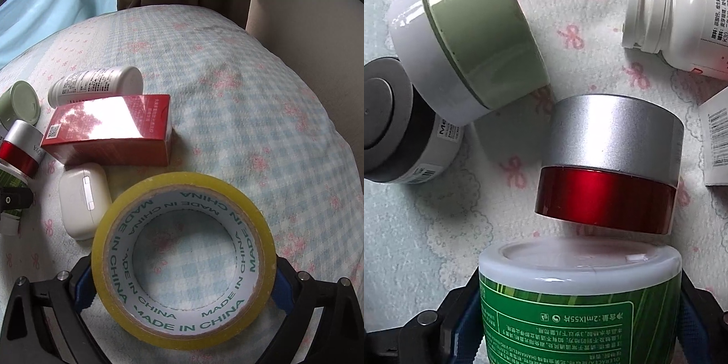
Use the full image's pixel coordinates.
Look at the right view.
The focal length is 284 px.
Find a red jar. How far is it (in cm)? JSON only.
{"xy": [608, 171], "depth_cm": 8.3}
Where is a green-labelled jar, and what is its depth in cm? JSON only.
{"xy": [577, 336], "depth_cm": 6.0}
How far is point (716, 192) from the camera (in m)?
0.128
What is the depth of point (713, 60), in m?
0.103
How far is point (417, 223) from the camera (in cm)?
12.5
